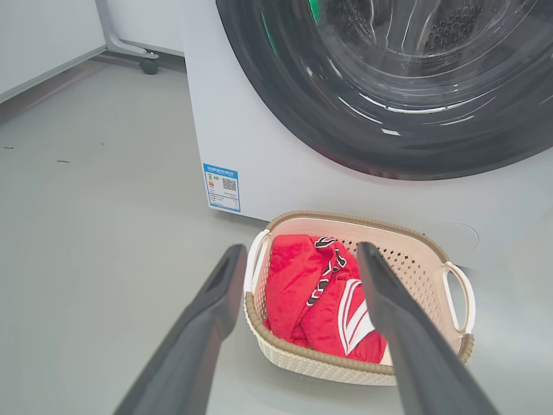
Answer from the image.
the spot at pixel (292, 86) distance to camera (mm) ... 372
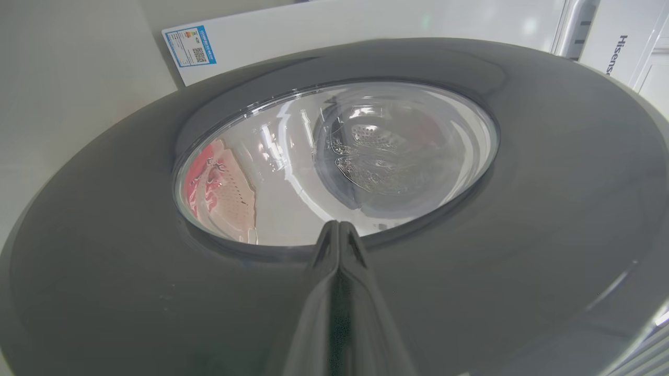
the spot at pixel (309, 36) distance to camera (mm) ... 403
